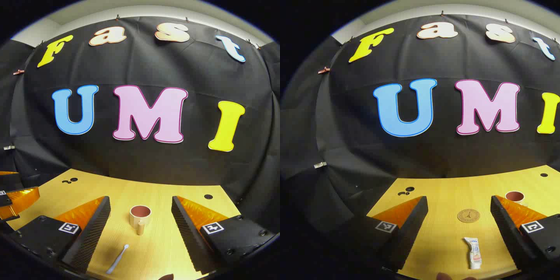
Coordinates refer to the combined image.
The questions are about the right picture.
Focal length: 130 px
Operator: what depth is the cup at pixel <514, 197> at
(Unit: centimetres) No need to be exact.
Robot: 32 cm
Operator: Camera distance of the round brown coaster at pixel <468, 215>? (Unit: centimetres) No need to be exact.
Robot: 39 cm
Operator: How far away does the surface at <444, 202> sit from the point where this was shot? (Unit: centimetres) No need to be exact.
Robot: 51 cm
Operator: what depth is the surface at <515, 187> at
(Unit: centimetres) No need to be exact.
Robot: 48 cm
